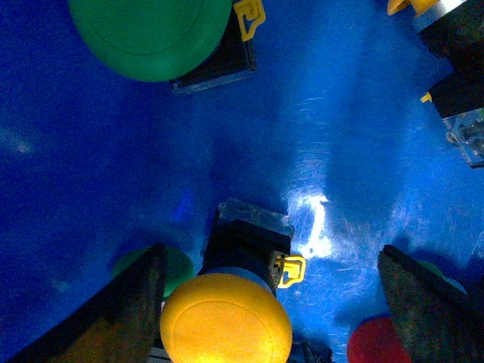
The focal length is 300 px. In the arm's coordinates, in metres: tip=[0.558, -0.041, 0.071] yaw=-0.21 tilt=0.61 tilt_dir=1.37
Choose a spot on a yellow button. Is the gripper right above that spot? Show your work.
Yellow button: at (226, 321)
Spot straight below the gripper: (265, 244)
Error right in the picture ≈ -0.012 m
Error up in the picture ≈ -0.016 m
Picture right, in the arm's axes = (cos(yaw), sin(yaw)) = (cos(-0.21), sin(-0.21)) = (0.978, -0.208)
Picture up, in the arm's axes = (-sin(yaw), cos(yaw)) = (0.208, 0.978)
Move = error right × picture right + error up × picture up = -0.012 × (0.978, -0.208) + (-0.016) × (0.208, 0.978) = (-0.015, -0.013) m
New position = tip + move = (0.558, -0.041) + (-0.015, -0.013) = (0.543, -0.054) m
Distance to move = √((-0.015)² + (-0.013)²) = 0.01985 m
Lined up (within 0.02 m)? 0.01985 < 0.02, so yes
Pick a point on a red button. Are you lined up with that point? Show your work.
Red button: at (374, 344)
Spot straight below the gripper: (265, 244)
Error right in the picture ≈ 0.056 m
Error up in the picture ≈ -0.050 m
Picture right, in the arm's axes = (cos(yaw), sin(yaw)) = (cos(-0.21), sin(-0.21)) = (0.978, -0.208)
Picture up, in the arm's axes = (-sin(yaw), cos(yaw)) = (0.208, 0.978)
Move = error right × picture right + error up × picture up = 0.056 × (0.978, -0.208) + (-0.050) × (0.208, 0.978) = (0.044, -0.061) m
New position = tip + move = (0.558, -0.041) + (0.044, -0.061) = (0.602, -0.102) m
Distance to move = √(0.044² + (-0.061)²) = 0.075 m
Lined up (within 0.02 m)? 0.075 ≥ 0.02, so no
